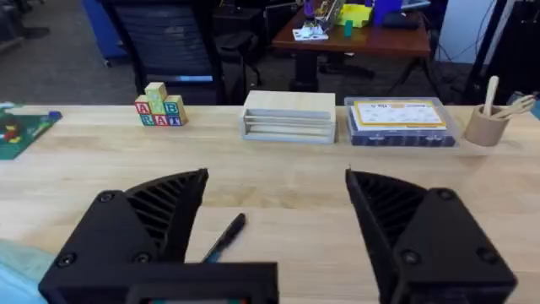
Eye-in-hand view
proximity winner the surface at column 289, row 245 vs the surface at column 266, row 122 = surface at column 289, row 245
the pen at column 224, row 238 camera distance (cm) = 42.6
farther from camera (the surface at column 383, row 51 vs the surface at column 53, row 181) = surface at column 383, row 51
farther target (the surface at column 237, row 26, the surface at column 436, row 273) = surface at column 237, row 26
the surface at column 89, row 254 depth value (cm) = 10.8
